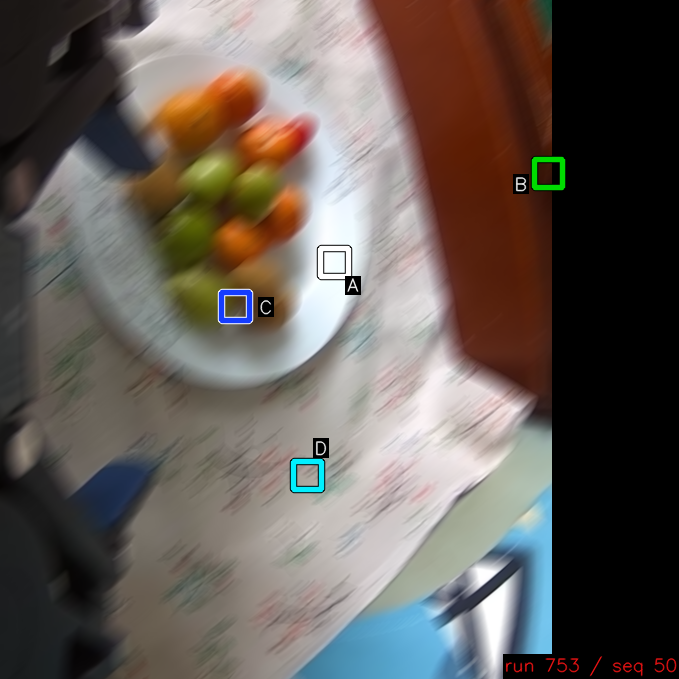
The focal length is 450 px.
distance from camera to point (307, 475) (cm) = 30.6
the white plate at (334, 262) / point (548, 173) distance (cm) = 18.1
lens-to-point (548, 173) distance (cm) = 27.2
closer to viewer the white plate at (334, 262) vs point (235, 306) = point (235, 306)
